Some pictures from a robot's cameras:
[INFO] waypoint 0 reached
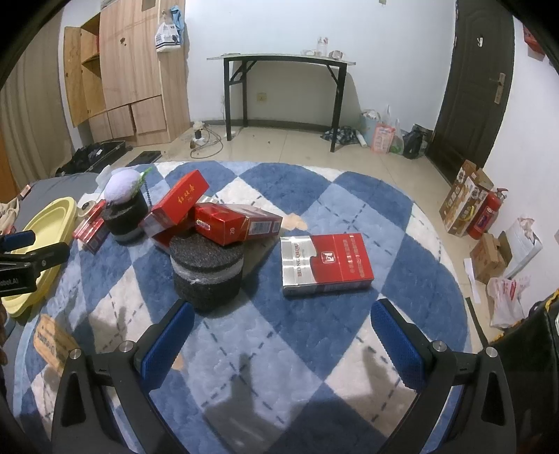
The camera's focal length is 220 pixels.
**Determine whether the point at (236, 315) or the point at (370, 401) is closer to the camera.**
That's the point at (370, 401).

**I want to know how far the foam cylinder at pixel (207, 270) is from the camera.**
It's roughly 187 mm from the lens.

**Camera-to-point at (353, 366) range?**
The point at (353, 366) sits about 187 mm away.

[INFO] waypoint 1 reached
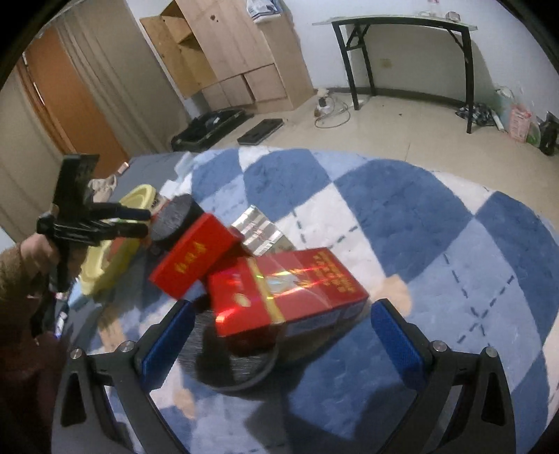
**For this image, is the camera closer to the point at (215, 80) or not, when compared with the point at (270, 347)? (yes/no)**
No

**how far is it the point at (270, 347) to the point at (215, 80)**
That's roughly 2522 mm.

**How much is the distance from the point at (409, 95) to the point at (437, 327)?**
Best guess: 2082 mm.

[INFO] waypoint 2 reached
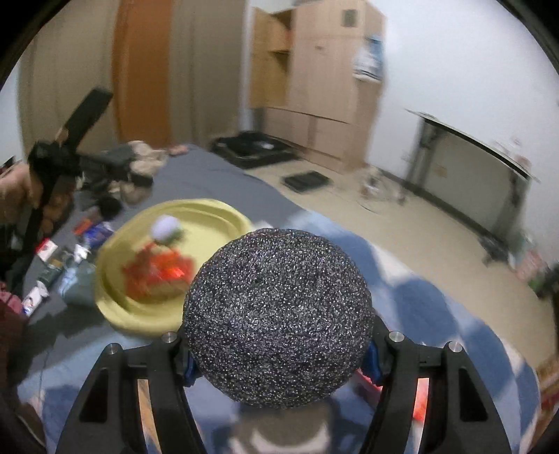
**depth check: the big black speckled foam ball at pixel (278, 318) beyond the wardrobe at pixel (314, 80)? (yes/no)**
No

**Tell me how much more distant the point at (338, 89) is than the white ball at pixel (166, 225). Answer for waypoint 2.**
Around 1151 mm deeper.

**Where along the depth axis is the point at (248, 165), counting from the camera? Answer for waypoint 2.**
Somewhere near 1769 mm.

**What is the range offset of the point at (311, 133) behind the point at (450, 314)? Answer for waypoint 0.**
Roughly 1739 mm.

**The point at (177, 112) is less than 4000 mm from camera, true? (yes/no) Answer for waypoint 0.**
Yes

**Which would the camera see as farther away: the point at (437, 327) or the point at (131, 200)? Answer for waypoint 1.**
That's the point at (131, 200).

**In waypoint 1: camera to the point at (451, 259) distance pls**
Somewhere near 139 mm.

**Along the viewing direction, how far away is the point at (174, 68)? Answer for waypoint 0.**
The point at (174, 68) sits about 1380 mm away.

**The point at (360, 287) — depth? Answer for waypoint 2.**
I'd say 83 mm.

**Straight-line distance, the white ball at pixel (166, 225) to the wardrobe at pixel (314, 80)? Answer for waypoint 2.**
It's about 1962 mm.

